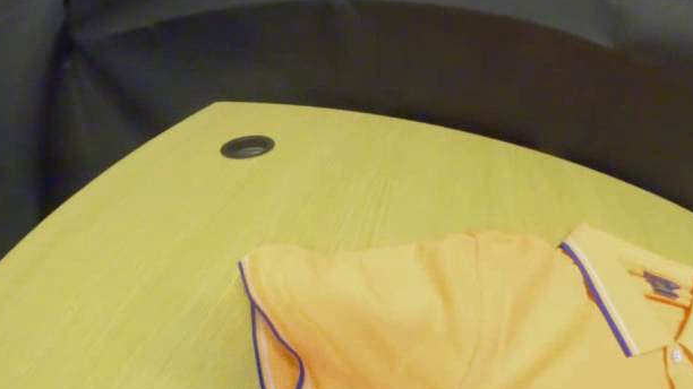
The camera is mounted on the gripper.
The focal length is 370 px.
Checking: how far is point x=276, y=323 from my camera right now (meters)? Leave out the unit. 0.166
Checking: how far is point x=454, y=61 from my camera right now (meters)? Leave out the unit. 0.409
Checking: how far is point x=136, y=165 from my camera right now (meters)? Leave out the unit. 0.348
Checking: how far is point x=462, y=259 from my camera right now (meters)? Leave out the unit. 0.231
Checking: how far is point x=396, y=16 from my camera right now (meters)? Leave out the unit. 0.399
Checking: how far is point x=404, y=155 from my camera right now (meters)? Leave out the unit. 0.373
